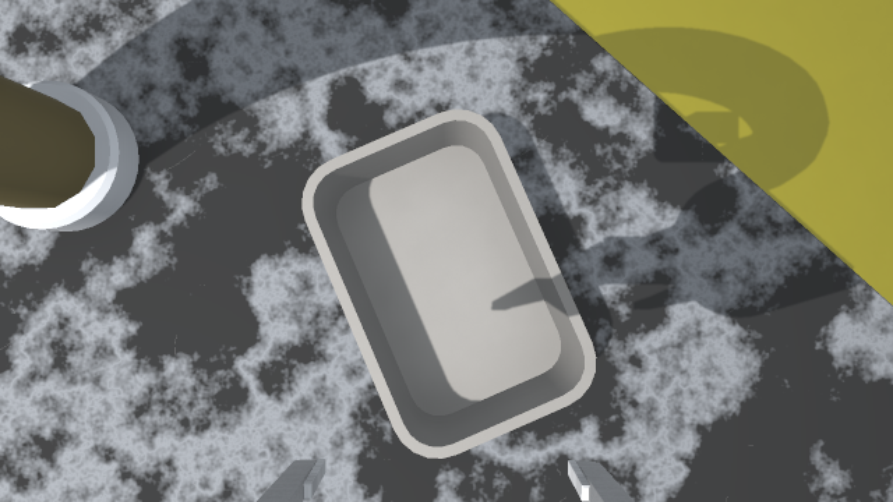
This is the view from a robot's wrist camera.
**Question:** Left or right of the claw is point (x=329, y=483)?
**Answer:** Left.

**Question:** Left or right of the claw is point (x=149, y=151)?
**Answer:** Left.

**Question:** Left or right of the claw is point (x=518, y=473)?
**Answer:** Right.

